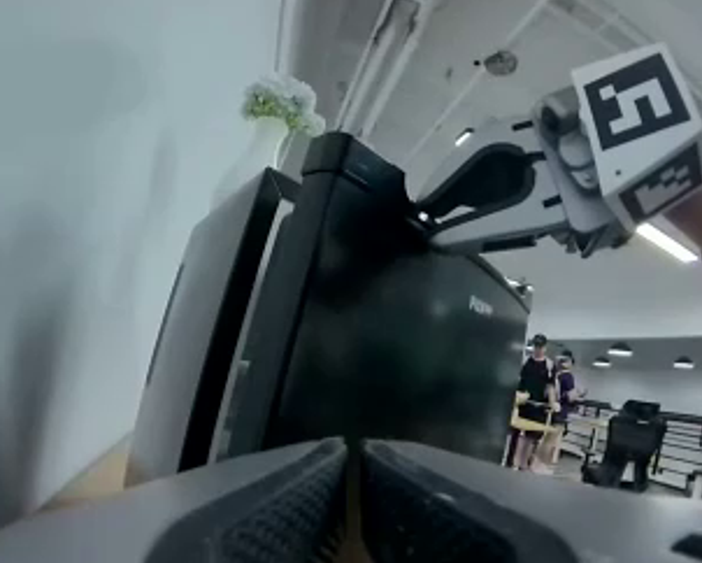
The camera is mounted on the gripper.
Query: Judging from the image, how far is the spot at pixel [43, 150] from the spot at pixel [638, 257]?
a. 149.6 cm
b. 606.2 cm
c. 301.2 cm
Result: b. 606.2 cm
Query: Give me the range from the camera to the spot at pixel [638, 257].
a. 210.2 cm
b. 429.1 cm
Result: b. 429.1 cm
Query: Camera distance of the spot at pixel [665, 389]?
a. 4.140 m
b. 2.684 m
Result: a. 4.140 m
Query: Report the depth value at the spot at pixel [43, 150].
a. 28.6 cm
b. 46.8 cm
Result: a. 28.6 cm
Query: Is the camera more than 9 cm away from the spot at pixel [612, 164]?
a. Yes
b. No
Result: a. Yes
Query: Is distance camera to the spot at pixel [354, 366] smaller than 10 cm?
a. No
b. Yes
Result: a. No
